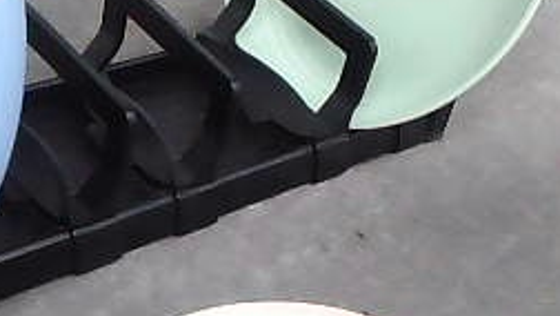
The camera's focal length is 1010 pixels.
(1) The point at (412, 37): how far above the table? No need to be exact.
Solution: 6 centimeters.
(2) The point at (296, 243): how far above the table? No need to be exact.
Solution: 0 centimeters.
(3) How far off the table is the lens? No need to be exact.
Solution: 34 centimeters.
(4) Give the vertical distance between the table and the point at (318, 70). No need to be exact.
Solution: 3 centimeters.
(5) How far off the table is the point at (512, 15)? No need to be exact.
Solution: 10 centimeters.
